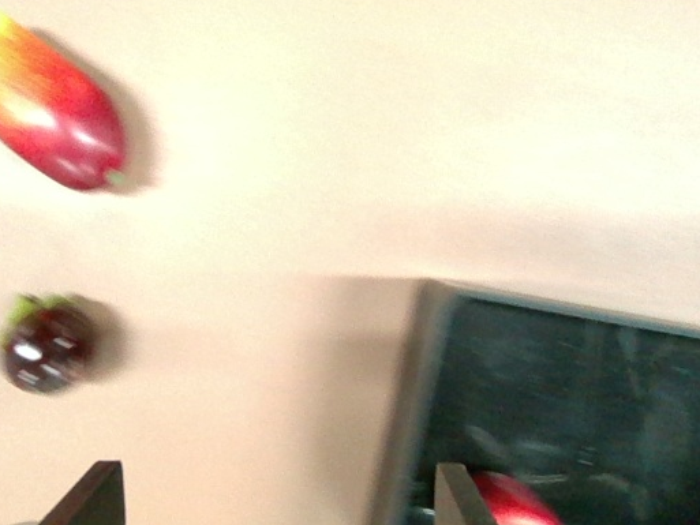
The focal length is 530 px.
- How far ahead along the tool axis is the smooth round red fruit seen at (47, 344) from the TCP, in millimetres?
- 166 millimetres.
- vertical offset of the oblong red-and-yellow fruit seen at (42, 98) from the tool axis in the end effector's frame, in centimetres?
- Up by 15.8 centimetres.
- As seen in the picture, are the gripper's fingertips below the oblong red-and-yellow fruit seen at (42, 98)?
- Yes.
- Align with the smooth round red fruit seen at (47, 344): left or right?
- Left.
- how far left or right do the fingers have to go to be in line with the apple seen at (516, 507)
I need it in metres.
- Right by 0.141 metres.
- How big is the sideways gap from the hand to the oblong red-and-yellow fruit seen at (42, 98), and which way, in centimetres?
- Left by 14.1 centimetres.
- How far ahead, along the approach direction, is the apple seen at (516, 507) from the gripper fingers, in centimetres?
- 16.5 centimetres.
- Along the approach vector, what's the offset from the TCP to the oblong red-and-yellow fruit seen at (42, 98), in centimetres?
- 14.4 centimetres.
